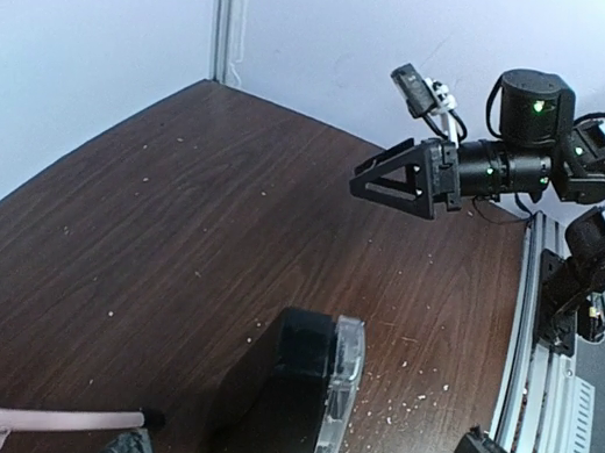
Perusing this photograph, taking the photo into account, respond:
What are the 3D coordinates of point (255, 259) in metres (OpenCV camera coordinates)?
(-0.056, 0.039, 0.460)

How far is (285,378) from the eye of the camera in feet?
0.546

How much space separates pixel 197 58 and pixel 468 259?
0.640 m

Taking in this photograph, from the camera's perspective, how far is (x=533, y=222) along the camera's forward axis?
2.047 feet

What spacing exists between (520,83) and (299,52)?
0.520m

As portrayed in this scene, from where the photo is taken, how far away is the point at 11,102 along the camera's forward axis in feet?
1.385

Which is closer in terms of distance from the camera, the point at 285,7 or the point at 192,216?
the point at 192,216

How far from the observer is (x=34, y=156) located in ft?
1.620

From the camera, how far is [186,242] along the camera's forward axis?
462 millimetres

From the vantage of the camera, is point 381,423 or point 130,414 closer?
point 130,414

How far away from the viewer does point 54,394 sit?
299 millimetres

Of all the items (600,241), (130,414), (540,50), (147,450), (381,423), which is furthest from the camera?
(540,50)

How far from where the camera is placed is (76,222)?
453mm

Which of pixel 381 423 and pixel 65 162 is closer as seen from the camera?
pixel 381 423

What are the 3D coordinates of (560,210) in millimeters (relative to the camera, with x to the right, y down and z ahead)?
(484, -38, 629)

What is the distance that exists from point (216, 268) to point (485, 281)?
1.174ft

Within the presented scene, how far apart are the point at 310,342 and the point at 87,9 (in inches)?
22.75

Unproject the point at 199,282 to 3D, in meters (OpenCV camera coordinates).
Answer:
(-0.115, 0.062, 0.423)

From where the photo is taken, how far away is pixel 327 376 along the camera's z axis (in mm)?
165

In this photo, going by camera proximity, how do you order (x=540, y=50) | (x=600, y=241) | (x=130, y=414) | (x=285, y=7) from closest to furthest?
(x=130, y=414)
(x=600, y=241)
(x=540, y=50)
(x=285, y=7)

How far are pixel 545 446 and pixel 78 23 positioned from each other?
0.824m

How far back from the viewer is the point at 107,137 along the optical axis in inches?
23.38

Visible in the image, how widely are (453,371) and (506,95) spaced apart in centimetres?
29.1
